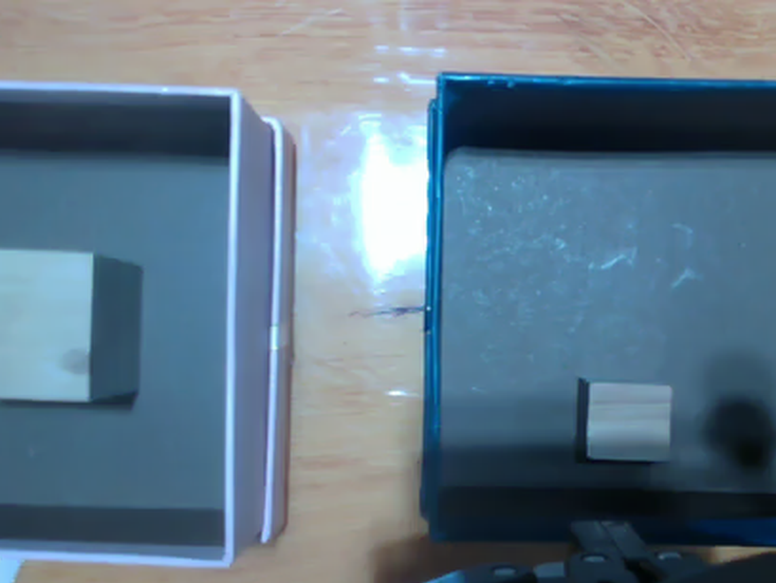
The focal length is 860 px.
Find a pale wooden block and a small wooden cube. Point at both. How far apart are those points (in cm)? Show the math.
Pale wooden block: pixel (628, 407), depth ≈ 30.0 cm
Small wooden cube: pixel (38, 310), depth ≈ 27.8 cm
Difference in the image plane ≈ 19.8 cm
Depth difference = 30.0 − 27.8 = 2.2 cm
Distance = √(difference in the image plane² + depth difference²) = √(19.8² + 2.2²) = 19.9 cm
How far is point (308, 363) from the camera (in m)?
0.337
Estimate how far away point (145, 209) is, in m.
0.329
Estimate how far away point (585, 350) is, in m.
0.332
